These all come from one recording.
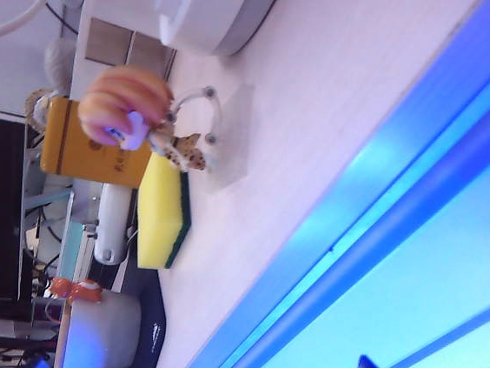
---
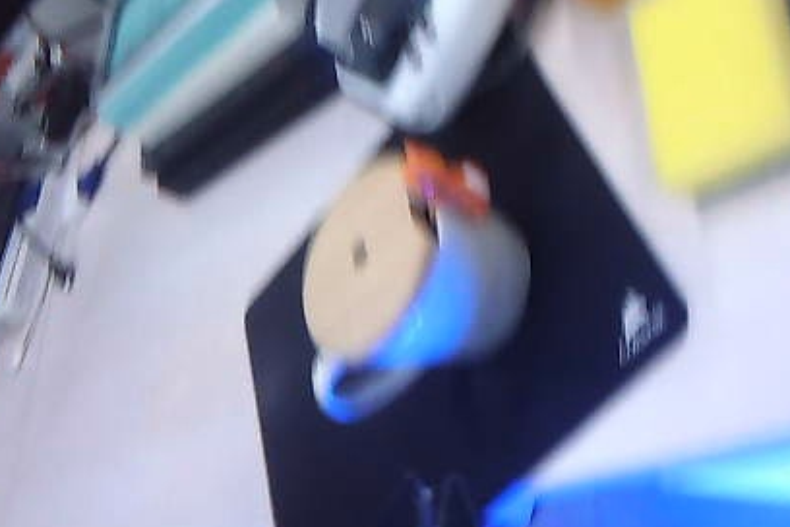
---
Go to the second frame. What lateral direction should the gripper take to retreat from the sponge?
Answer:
left
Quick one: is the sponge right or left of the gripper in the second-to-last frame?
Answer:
left
